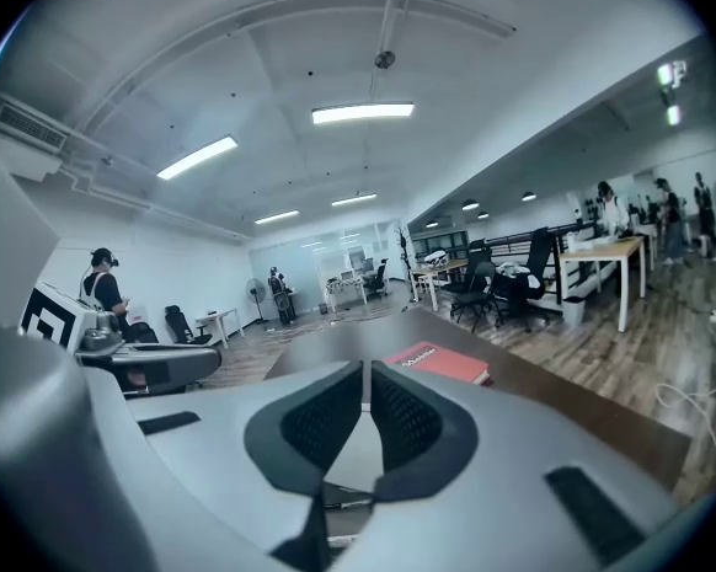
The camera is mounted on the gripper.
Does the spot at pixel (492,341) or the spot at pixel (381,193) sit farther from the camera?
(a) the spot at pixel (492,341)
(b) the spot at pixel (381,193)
(b)
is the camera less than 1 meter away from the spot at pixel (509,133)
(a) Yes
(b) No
(b)
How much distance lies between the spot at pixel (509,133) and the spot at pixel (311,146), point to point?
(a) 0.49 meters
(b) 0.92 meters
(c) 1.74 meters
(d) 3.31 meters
(d)
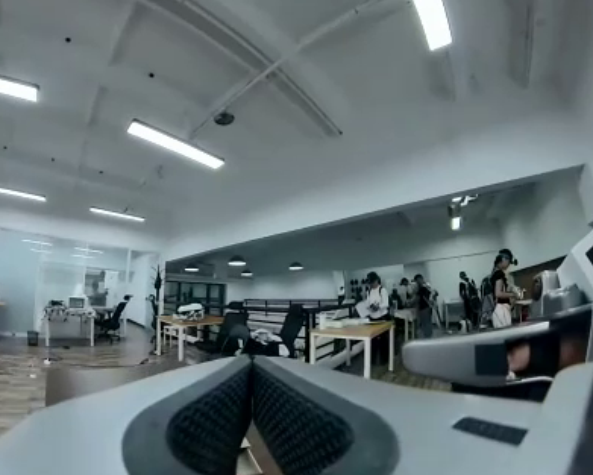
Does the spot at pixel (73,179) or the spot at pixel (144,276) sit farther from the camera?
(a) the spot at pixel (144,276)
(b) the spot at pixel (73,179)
(a)
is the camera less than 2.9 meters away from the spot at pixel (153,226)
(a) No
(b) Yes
(a)
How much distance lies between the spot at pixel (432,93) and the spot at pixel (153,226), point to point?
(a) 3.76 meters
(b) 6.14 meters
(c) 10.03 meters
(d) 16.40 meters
(b)
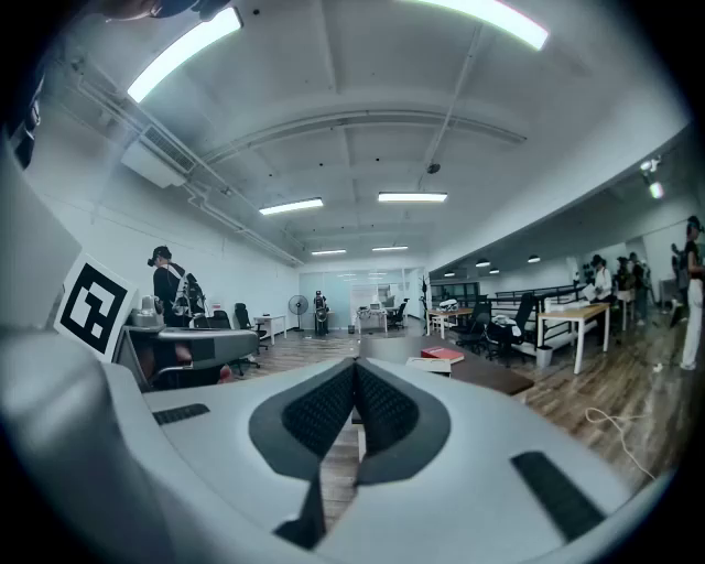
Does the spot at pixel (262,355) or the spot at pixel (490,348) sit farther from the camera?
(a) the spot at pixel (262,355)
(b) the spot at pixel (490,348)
(a)
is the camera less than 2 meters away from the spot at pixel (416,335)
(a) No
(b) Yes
(a)
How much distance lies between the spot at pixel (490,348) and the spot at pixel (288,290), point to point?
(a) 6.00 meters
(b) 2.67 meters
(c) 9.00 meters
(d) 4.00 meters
(a)
